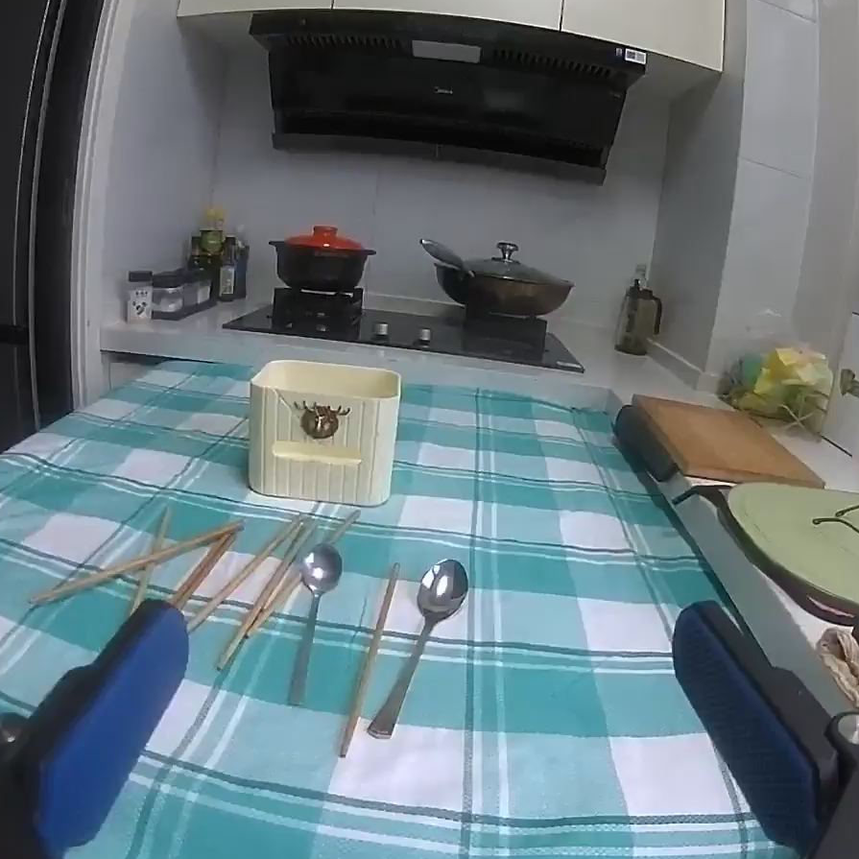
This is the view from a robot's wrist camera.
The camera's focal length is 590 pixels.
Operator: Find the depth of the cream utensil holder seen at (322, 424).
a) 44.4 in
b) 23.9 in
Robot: b) 23.9 in
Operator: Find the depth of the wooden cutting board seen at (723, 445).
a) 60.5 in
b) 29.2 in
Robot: b) 29.2 in
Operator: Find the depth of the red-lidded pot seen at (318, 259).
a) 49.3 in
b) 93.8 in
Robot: a) 49.3 in
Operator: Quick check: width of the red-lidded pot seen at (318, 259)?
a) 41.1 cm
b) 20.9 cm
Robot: b) 20.9 cm
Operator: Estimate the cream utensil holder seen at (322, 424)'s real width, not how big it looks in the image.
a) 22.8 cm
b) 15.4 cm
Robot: b) 15.4 cm
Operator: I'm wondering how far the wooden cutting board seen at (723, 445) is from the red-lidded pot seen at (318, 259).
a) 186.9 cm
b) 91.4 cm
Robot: b) 91.4 cm
